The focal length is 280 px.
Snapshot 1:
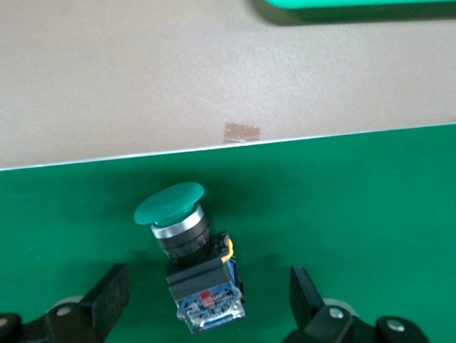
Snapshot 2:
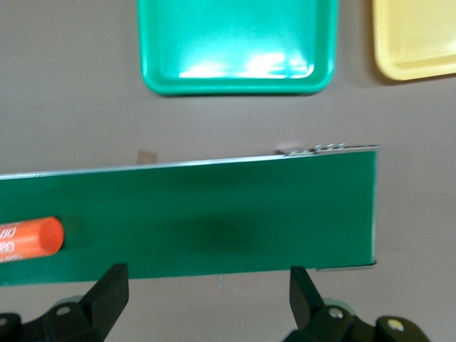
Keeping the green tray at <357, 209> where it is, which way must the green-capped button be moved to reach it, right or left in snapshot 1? right
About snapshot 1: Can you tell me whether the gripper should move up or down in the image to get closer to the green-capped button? up
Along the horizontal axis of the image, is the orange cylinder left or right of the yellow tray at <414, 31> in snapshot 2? left
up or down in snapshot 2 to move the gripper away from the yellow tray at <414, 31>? down
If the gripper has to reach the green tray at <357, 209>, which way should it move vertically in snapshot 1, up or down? up
